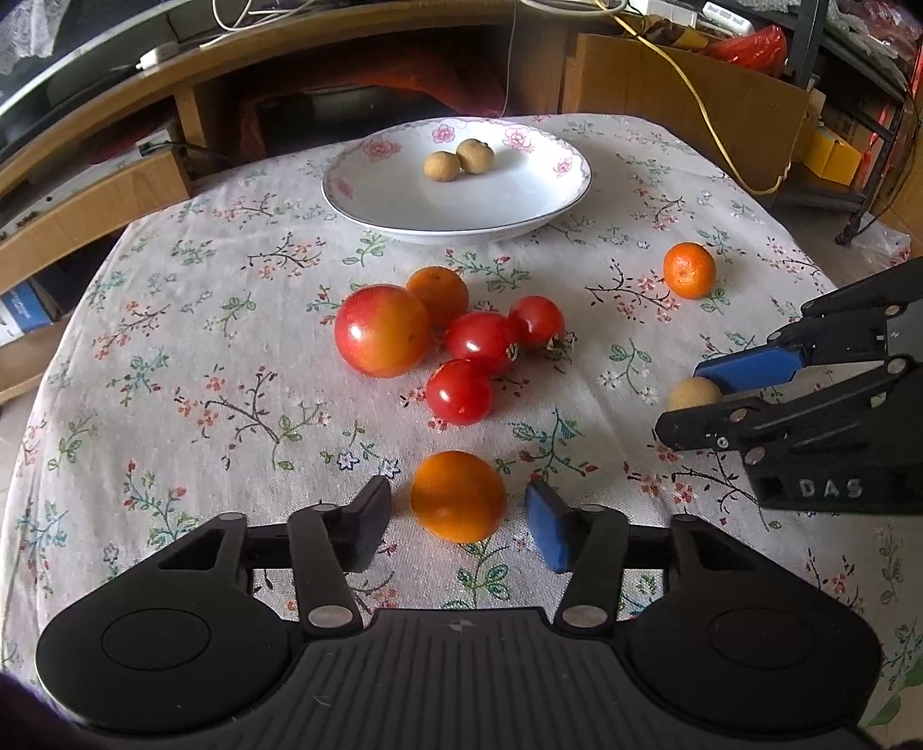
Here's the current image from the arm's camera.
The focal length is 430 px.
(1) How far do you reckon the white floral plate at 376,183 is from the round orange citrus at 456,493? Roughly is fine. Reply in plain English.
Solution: That's roughly 253 mm.
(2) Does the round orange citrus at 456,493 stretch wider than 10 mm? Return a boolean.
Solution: true
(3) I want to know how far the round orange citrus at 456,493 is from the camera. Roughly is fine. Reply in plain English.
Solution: Depth: 138 mm.
